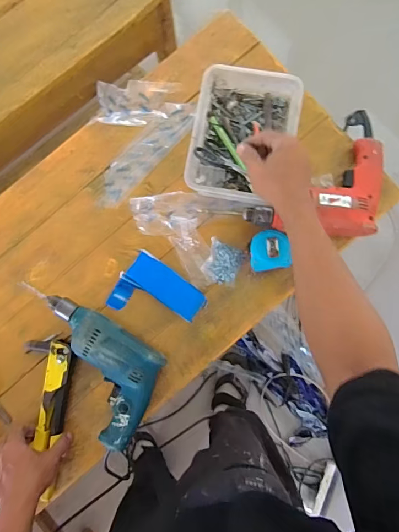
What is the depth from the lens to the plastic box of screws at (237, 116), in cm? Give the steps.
Edges: (256, 69), (231, 200)
Physical size across the view: about 22.9 cm
Size in the image = sqrt((256 - 231)^2 + (200 - 69)^2) = 133 px
Focal length: about 390 px
Distance = focal length * physical size / size in the image = 390 * 22.9 / 133 = 67.2 cm
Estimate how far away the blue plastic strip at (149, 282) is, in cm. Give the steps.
Edges: (120, 273), (191, 322)
Physical size across the view: about 14.6 cm
Size in the image = sqrt((191 - 120)^2 + (322 - 273)^2) = 86 px
Distance = focal length * physical size / size in the image = 390 * 14.6 / 86 = 66.2 cm
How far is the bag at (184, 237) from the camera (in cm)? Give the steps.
Edges: (131, 212), (238, 213)
Physical size across the view: about 18.1 cm
Size in the image = sqrt((238 - 131)^2 + (213 - 212)^2) = 107 px
Distance = focal length * physical size / size in the image = 390 * 18.1 / 107 = 66.0 cm
